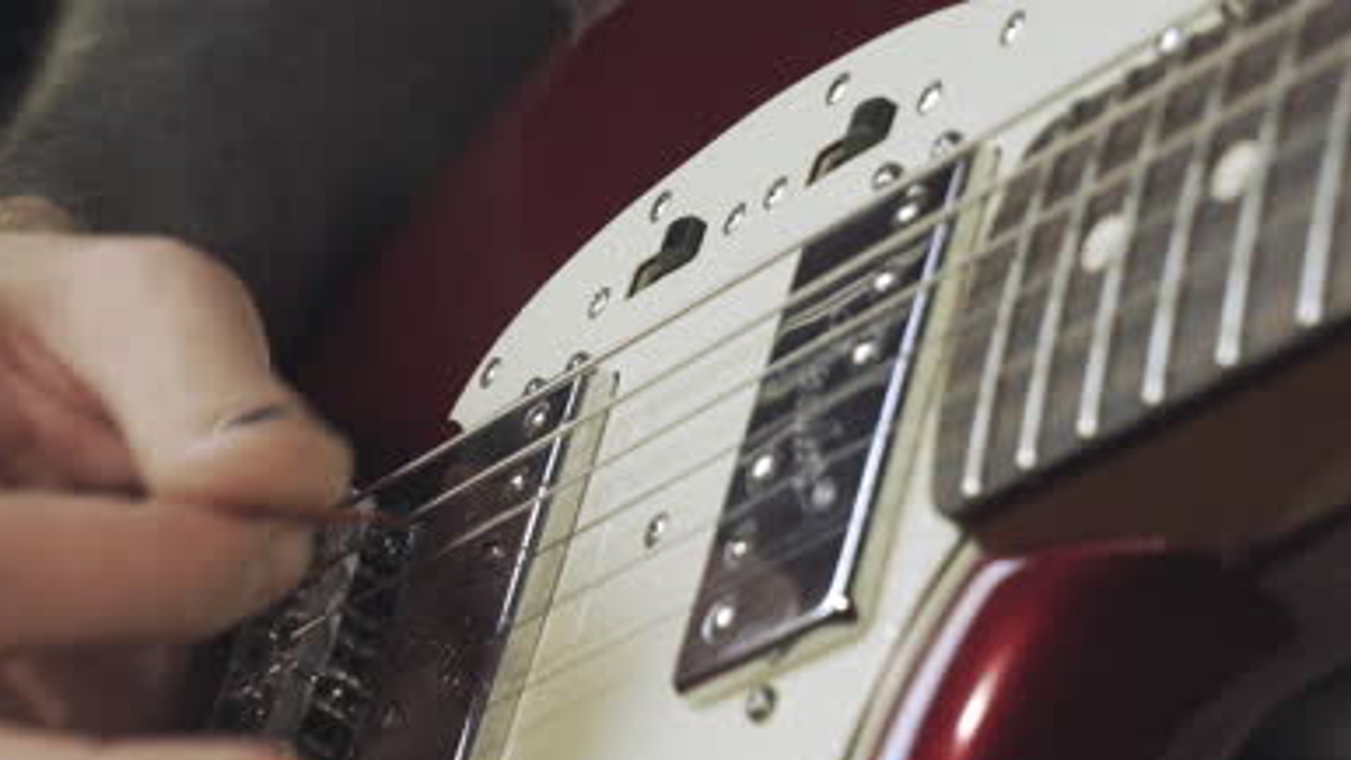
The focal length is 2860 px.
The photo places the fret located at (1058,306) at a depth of 39.2 centimeters.
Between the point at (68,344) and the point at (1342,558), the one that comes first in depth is the point at (1342,558).
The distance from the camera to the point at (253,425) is 43.4 centimeters.
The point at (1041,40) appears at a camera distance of 45.1 centimeters.
